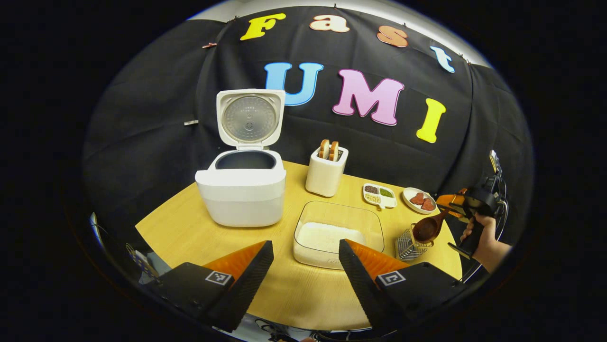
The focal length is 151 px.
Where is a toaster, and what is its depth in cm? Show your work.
Pixel: (326, 172)
Opposite edges: (308, 165), (342, 174)
Apparent size = √((342 − 308)² + (174 − 165)²) = 35 px
Actual size ≈ 12.6 cm
Distance from the camera = focal length × actual size / apparent size = 151 × 12.6 / 35 = 54.4 cm
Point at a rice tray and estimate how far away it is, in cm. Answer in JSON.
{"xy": [337, 233], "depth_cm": 39.4}
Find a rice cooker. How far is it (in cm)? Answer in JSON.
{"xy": [242, 192], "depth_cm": 30.2}
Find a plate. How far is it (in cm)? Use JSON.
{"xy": [420, 199], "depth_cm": 56.9}
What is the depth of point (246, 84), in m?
0.671
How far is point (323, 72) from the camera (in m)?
0.591
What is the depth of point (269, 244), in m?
0.140
